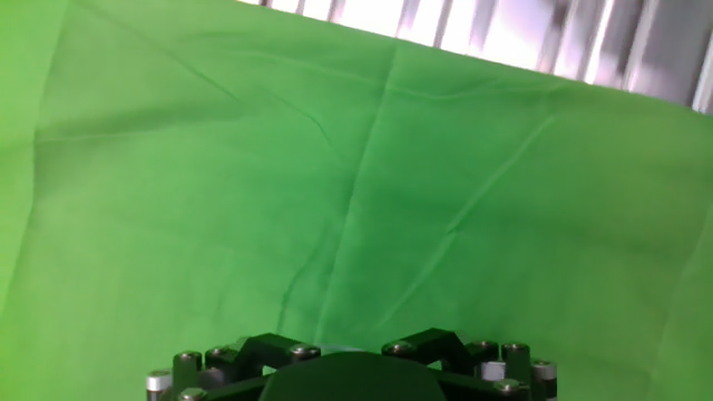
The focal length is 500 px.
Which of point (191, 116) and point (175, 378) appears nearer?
point (175, 378)

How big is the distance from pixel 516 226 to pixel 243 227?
0.150 m

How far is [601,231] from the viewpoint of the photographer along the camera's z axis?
268 millimetres

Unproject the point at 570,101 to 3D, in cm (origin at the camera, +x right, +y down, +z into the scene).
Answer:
(11.2, -5.0, 26.7)

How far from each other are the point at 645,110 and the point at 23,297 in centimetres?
36.0

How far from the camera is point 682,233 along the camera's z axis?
0.265m

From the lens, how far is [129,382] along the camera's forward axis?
28.9 centimetres

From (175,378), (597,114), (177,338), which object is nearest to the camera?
(175,378)

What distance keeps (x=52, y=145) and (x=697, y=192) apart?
0.353 metres

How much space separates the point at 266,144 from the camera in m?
0.280

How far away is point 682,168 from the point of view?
264 mm

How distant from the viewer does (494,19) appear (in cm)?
27.5

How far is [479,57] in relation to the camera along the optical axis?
27.5 cm

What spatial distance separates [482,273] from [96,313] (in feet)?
0.720

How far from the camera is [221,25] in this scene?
0.906ft

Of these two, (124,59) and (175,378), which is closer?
(175,378)

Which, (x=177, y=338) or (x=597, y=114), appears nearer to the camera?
(x=597, y=114)

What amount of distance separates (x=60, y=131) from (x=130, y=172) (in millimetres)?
46

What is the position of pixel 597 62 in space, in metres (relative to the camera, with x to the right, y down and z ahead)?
(0.127, -0.071, 0.271)

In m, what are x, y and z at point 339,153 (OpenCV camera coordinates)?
(-0.011, -0.024, 0.277)

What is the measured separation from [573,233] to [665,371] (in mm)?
87

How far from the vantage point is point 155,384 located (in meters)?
0.145

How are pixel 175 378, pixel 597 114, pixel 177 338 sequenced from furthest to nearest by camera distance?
pixel 177 338 > pixel 597 114 > pixel 175 378
